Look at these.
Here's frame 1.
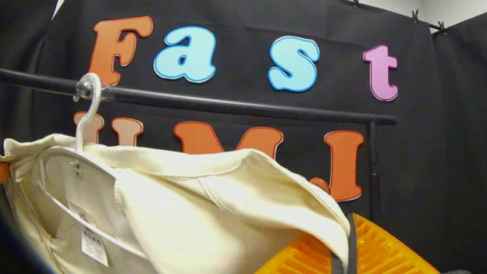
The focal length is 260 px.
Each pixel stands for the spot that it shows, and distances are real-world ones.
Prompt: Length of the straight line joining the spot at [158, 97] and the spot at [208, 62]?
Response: 65.1cm.

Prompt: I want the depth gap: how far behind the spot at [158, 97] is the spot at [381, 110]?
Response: 61.8cm.

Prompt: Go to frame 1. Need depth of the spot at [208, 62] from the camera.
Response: 87.1cm.

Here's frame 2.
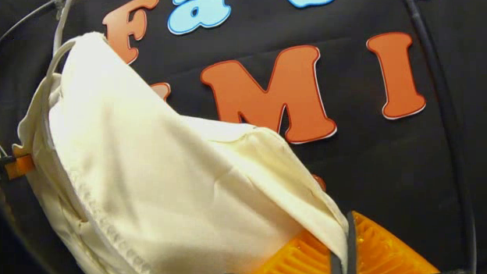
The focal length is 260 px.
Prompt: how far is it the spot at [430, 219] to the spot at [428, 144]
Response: 31.5cm.

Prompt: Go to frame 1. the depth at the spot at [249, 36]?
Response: 89.7cm.

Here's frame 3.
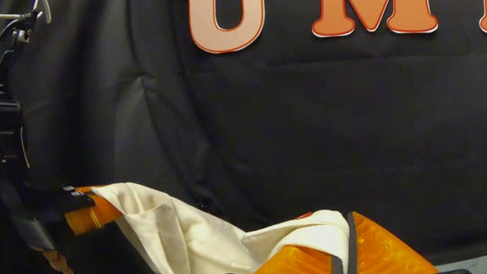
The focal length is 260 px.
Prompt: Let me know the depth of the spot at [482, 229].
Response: 59.7cm.

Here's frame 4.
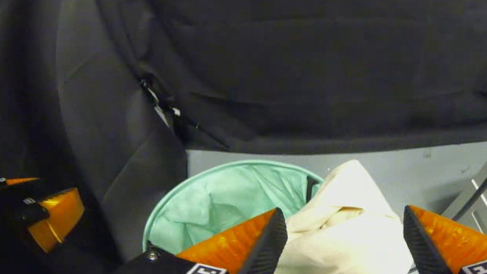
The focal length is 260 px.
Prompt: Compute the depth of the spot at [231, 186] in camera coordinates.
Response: 50.7cm.

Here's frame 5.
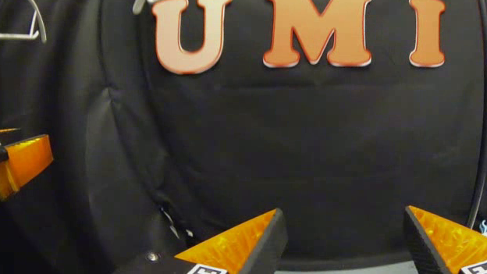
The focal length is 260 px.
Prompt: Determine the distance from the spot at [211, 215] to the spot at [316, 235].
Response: 45.9cm.

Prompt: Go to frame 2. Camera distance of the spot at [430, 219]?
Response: 63.8cm.

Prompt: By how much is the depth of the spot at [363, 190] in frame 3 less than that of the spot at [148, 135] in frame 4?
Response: 15.4cm.

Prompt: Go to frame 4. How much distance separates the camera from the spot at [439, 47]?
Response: 56.6cm.

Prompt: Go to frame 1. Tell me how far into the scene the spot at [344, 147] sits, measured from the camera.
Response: 85.4cm.

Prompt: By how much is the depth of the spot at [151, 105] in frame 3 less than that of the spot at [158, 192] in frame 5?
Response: 19.9cm.

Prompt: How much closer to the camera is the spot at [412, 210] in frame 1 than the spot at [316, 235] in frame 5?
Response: 15.1cm.

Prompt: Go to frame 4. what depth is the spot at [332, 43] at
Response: 66.5cm.

